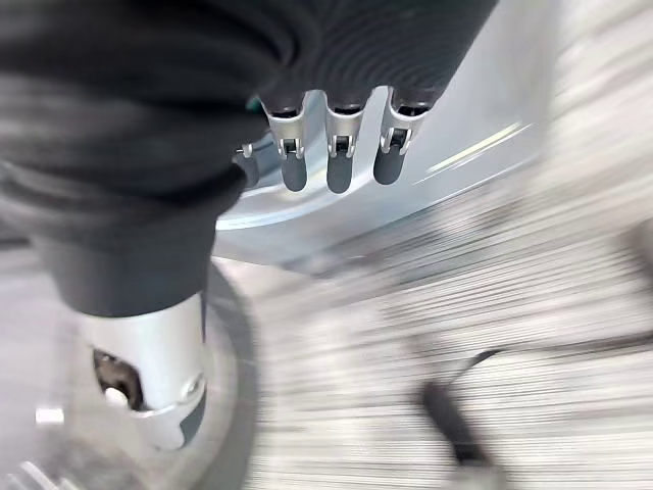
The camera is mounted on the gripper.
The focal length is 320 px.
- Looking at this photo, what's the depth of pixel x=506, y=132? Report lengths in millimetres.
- 405 millimetres
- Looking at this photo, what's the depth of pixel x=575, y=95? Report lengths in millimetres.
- 443 millimetres
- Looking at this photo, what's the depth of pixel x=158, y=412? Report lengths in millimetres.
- 145 millimetres
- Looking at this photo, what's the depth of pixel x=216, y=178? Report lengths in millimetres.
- 73 millimetres
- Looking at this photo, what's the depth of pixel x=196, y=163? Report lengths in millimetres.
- 68 millimetres
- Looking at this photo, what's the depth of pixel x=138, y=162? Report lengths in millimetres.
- 62 millimetres
